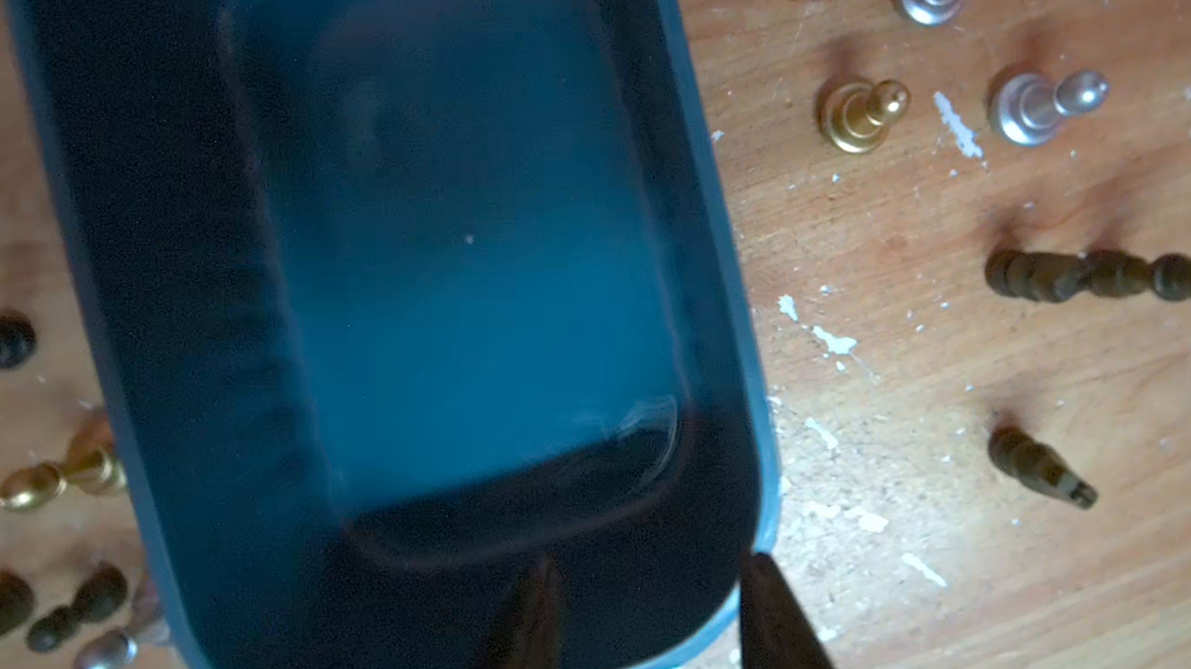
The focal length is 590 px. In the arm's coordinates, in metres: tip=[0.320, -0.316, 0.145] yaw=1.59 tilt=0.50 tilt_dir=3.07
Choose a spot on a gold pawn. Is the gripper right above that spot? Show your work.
Gold pawn: at (92, 471)
Going straight down, the gripper lands at: (622, 401)
Error right in the image: about -0.194 m
Error up in the image: about -0.021 m
Image right, in the arm's axes = (cos(yaw), sin(yaw)) = (cos(1.59), sin(1.59)) = (-0.019, 1.000)
Image up, in the arm's axes = (-sin(yaw), cos(yaw)) = (-1.000, -0.019)
Move = error right * image right + error up * image up = -0.194 * (-0.019, 1.000) + (-0.021) * (-1.000, -0.019) = (0.025, -0.194) m
New position = tip + move = (0.320, -0.316) + (0.025, -0.194) = (0.345, -0.510) m
Distance to move = sqrt(0.025^2 + (-0.194)^2) = 0.196 m
Lined up (within 0.02 m)? 0.196 >= 0.02, so no
